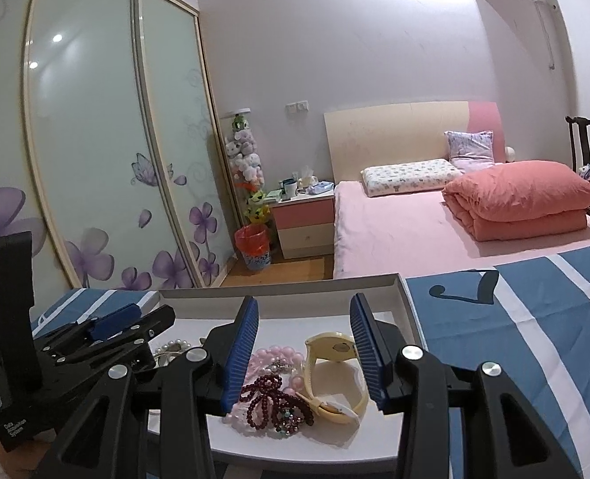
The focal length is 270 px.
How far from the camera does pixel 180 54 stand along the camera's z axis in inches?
61.51

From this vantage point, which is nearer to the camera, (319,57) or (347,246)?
(347,246)

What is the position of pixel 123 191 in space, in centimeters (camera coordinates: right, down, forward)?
(-85.4, -23.3, 114.8)

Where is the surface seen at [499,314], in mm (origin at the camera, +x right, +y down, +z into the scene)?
(218, 82, 225)

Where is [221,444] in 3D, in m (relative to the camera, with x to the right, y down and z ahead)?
(-0.061, 0.164, 0.167)

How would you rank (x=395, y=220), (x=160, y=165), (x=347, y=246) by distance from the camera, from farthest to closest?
(x=160, y=165) → (x=395, y=220) → (x=347, y=246)

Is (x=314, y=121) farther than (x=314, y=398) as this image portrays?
Yes

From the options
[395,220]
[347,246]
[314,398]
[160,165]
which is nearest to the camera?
[314,398]

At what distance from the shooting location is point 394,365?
7.3cm

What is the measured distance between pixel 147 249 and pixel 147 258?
0.05m

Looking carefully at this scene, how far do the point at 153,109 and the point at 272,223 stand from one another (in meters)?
1.23

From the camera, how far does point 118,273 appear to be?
1.07 m

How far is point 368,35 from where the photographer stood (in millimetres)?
1639

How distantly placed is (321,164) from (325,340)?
2.03 meters

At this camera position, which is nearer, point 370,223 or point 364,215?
point 370,223

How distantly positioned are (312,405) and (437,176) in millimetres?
1704

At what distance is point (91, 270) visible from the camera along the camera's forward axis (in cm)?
91.0

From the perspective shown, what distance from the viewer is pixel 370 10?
1.54 meters

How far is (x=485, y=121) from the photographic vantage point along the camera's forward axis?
5.377 ft

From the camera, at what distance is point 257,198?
2098mm

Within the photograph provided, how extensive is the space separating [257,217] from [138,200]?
1040mm

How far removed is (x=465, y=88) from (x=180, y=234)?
2.39 meters

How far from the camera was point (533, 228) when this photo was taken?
0.80 metres
